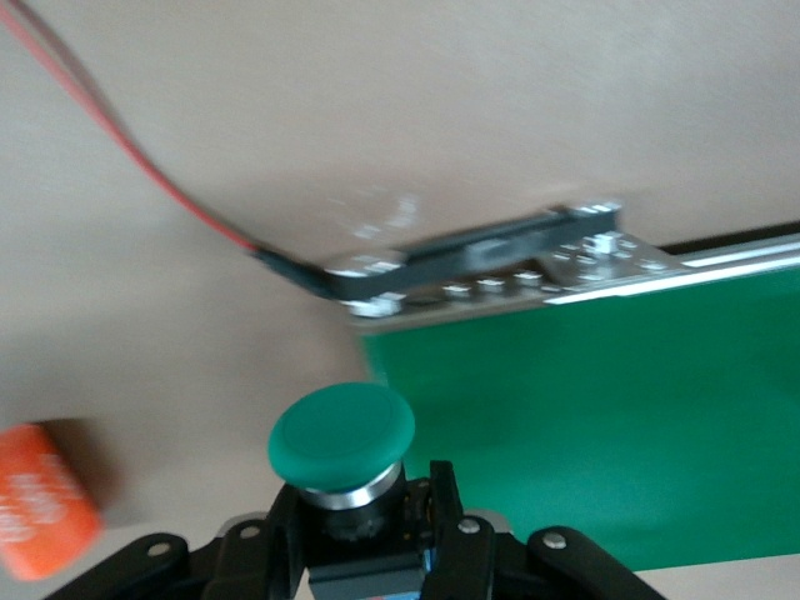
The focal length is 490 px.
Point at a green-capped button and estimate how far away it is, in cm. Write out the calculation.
Location: (343, 434)
Edge pixels: (275, 469), (406, 404)
Size in the image = sqrt((406 - 275)^2 + (469 - 404)^2) = 146 px
True size: about 4.0 cm
Distance = focal length * true size / size in the image = 490 * 4.0 / 146 = 13.4 cm
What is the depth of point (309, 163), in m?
0.24
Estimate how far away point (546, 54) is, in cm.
21.7
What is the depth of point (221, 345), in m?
0.28
